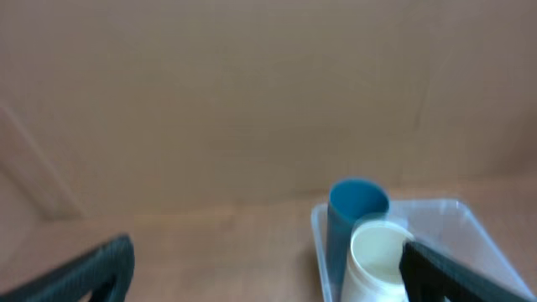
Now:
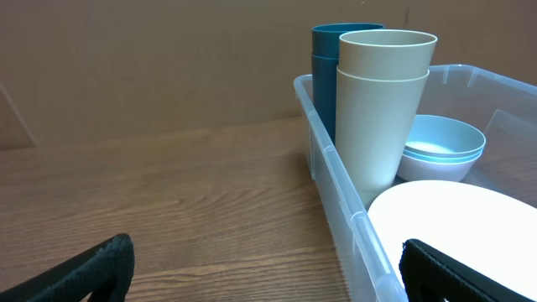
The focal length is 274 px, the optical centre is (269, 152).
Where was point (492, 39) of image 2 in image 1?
[497, 136]
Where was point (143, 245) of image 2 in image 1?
out of view
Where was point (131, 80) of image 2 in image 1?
[167, 170]
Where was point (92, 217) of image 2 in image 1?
out of view
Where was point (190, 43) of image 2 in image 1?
[220, 144]
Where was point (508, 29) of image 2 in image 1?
[513, 129]
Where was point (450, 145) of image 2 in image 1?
hidden
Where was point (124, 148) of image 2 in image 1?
[163, 227]
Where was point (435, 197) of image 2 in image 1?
out of view
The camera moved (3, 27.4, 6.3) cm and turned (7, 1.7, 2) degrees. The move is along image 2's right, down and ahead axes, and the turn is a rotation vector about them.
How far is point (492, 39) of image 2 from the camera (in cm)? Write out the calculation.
Match in image 1: (497, 136)
Lens distortion: small
Corrected for the turn = (497, 136) rotated by (-7, -1.7, -2) degrees = (483, 162)
Disparity in y = 162 - 39 = 123 px
Pixels from centre = 162 - 152 = 10 px
Depth = (focal length * move down - pixels from centre * move ahead) / disparity = (274 * 27.4 - 10 * 6.3) / 123 = (7507.6 - 63) / 123 = 7444.6 / 123 = 60.5 cm
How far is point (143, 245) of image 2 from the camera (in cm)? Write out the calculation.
Match in image 1: out of view, so can't triangulate
Estimated depth ~ 32.4 cm
